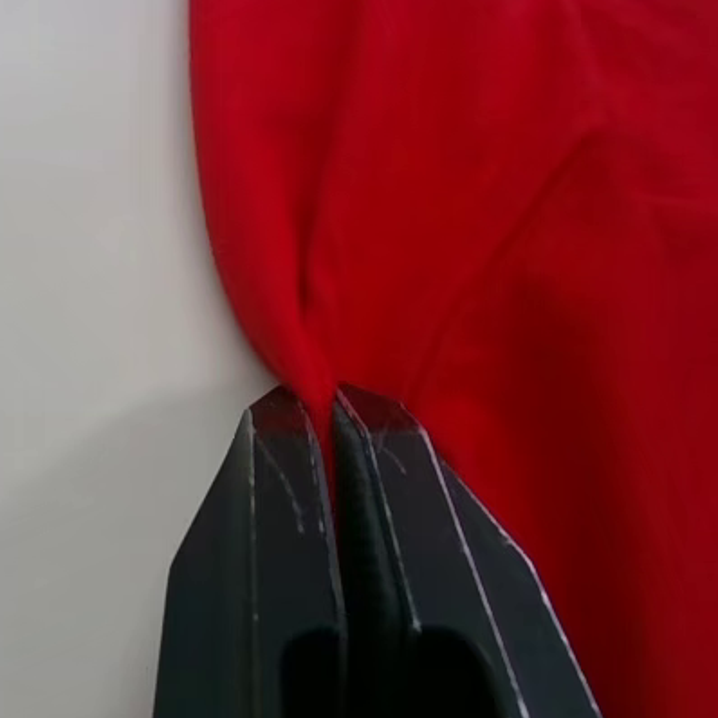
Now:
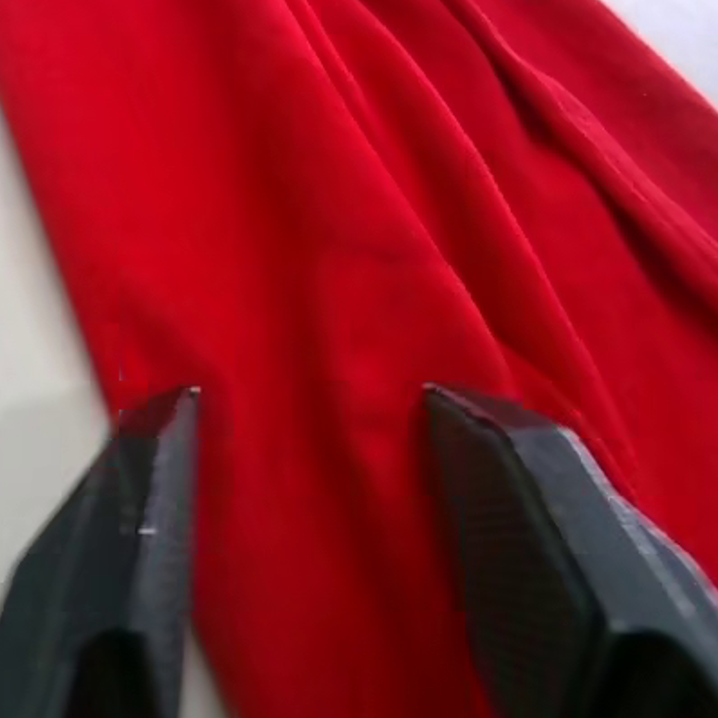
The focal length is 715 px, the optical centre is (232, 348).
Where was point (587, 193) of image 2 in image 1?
out of view
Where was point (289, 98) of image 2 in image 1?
out of view
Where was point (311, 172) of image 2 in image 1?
out of view
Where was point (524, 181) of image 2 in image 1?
out of view
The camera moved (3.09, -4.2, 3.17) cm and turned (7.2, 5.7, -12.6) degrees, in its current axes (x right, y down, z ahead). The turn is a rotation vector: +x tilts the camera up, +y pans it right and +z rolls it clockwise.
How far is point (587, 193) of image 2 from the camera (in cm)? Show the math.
In image 1: out of view, so can't triangulate
Depth ≈ 13.0 cm
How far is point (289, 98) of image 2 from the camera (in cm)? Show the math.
In image 1: out of view, so can't triangulate
Depth ≈ 12.7 cm
